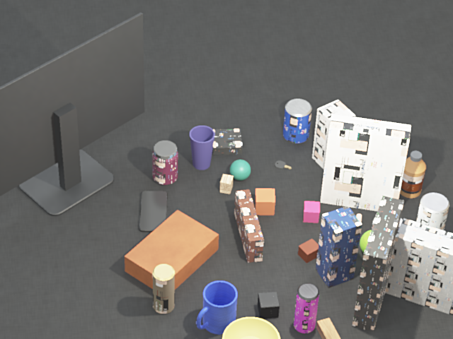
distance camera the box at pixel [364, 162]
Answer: 3.29 m.
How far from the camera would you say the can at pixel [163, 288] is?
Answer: 3.06 m.
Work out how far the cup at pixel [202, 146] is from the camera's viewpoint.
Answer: 3.43 m.
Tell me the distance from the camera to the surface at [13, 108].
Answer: 3.12 m.
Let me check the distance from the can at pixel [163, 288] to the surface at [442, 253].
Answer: 0.67 m.
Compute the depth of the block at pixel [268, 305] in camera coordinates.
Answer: 3.11 m.
